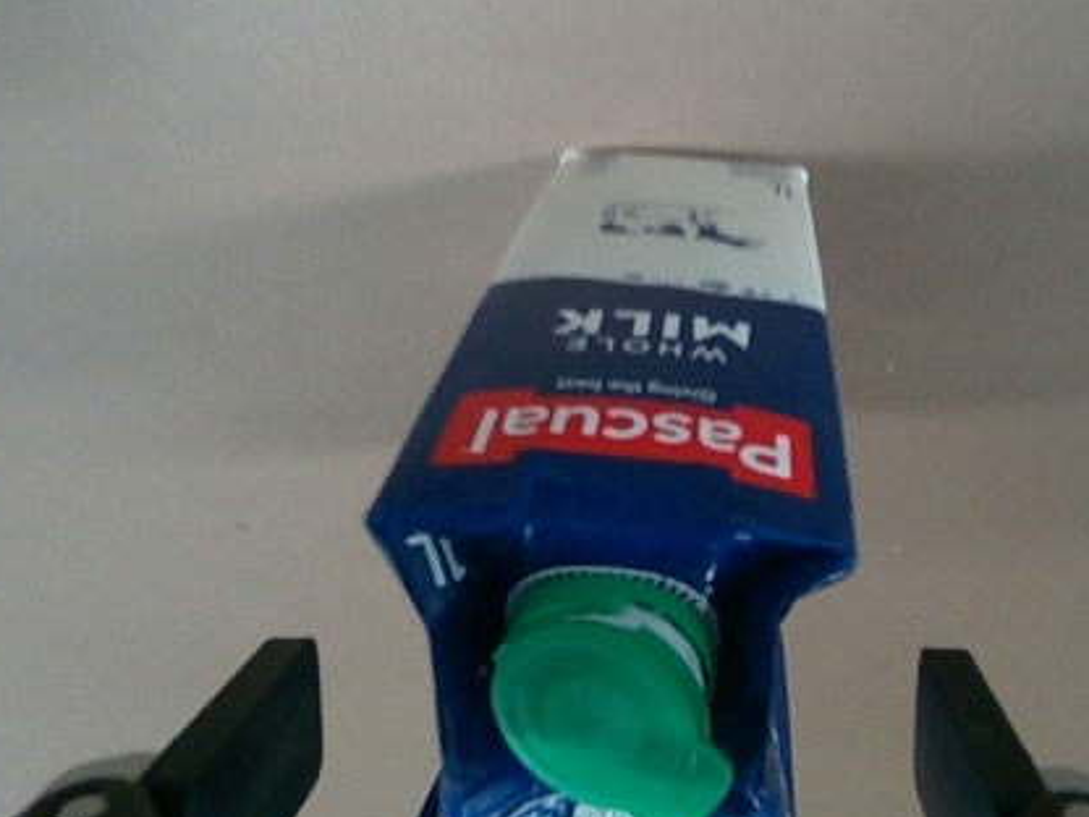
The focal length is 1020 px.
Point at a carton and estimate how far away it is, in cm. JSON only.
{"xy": [647, 388], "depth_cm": 16.0}
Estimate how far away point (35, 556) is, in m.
0.370
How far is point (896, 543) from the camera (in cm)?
35.4
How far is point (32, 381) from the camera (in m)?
0.339
